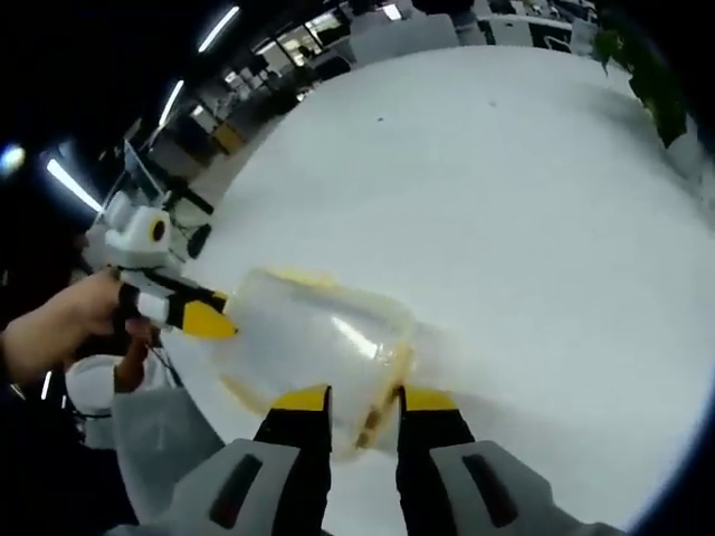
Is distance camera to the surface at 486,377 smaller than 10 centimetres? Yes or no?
no
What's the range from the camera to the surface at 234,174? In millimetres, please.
2908 millimetres
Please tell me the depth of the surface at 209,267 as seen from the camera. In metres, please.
0.435 metres
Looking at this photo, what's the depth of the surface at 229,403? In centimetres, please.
25.2 centimetres
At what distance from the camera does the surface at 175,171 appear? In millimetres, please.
3454 millimetres
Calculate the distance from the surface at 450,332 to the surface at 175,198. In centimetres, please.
88.2 centimetres
